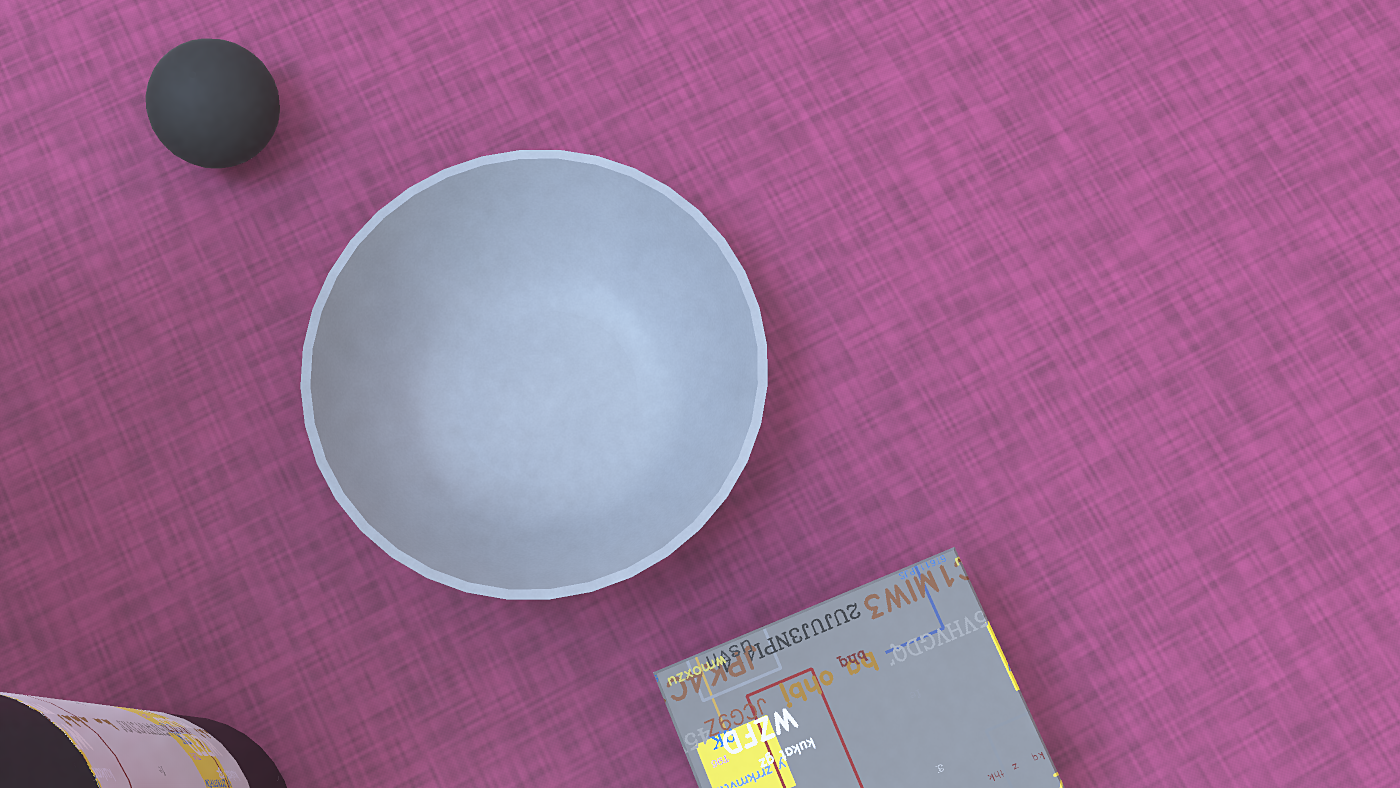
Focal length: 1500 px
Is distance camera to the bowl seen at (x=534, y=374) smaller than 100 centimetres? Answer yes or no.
yes
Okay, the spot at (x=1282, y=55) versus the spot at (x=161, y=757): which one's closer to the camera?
the spot at (x=161, y=757)
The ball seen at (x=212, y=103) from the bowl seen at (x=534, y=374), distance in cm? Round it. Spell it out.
thirteen centimetres
